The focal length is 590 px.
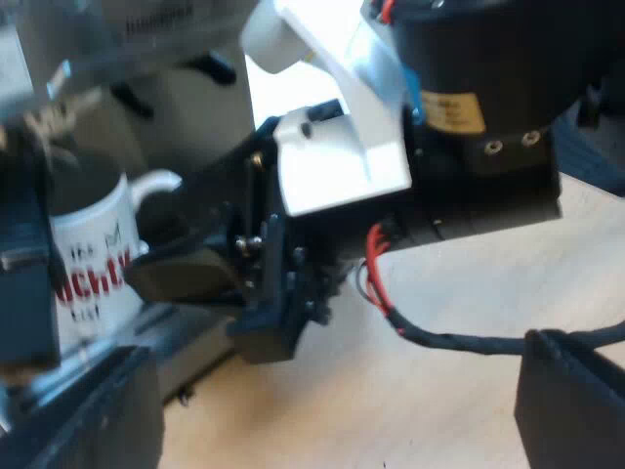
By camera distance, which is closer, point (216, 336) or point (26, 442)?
point (26, 442)

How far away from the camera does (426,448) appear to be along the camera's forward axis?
1.322 ft

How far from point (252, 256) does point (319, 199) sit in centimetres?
3.8

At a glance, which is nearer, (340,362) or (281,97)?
(340,362)

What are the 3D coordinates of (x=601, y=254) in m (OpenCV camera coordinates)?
(0.267, 0.005, 0.570)

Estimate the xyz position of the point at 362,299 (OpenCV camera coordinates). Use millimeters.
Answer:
(36, 43, 506)

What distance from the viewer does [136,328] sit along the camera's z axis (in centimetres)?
39.4

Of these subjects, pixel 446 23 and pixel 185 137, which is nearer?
pixel 446 23

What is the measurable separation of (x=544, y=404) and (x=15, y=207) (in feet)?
0.753

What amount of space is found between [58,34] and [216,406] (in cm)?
26.5

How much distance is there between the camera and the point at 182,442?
39.7 cm

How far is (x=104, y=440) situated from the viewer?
0.302ft

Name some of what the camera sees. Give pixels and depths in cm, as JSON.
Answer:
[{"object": "mug", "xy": [93, 264], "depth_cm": 34.8}]

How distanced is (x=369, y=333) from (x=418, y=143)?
28.1 centimetres

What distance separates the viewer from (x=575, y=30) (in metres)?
0.165

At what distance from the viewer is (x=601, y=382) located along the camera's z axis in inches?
3.63

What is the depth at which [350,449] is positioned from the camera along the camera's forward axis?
399mm

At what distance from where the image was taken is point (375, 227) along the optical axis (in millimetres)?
233
